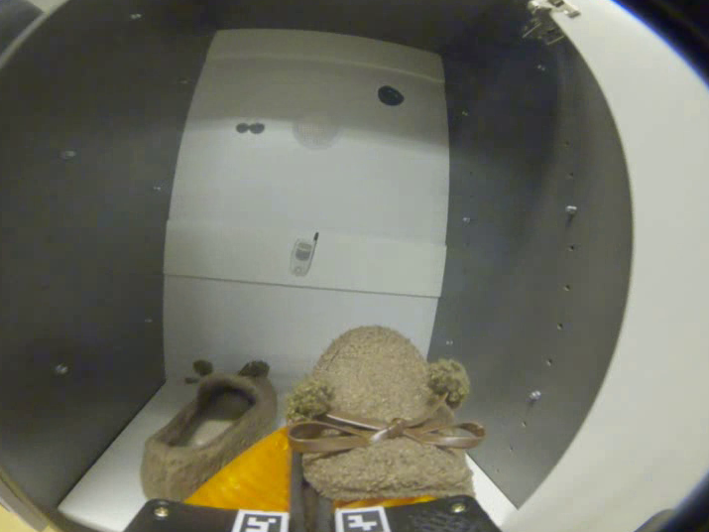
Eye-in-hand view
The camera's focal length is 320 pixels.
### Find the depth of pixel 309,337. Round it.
~15 in.

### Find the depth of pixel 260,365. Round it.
~11 in.

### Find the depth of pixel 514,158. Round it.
~11 in.

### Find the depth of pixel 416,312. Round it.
~16 in.

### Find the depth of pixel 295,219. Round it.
~15 in.

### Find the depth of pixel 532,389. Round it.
~8 in.

